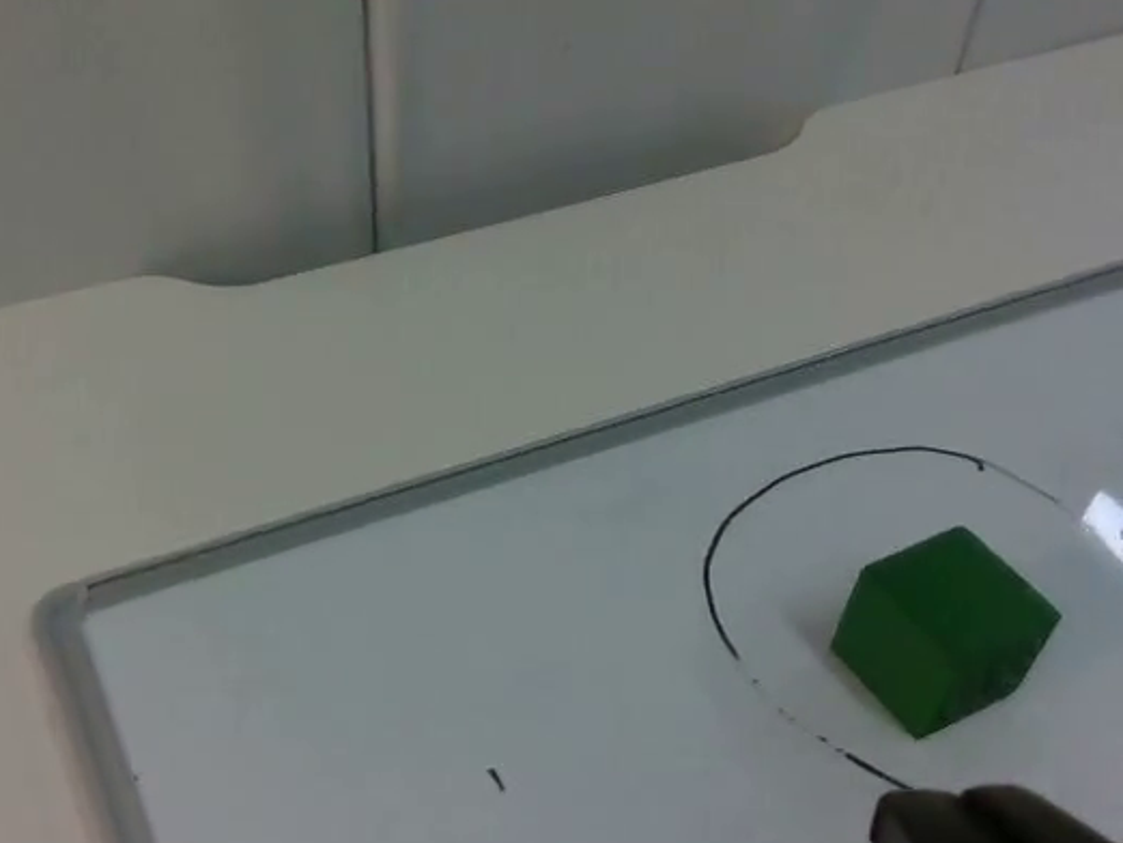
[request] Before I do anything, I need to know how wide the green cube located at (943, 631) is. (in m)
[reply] 0.073
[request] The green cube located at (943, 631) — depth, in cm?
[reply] 46.8
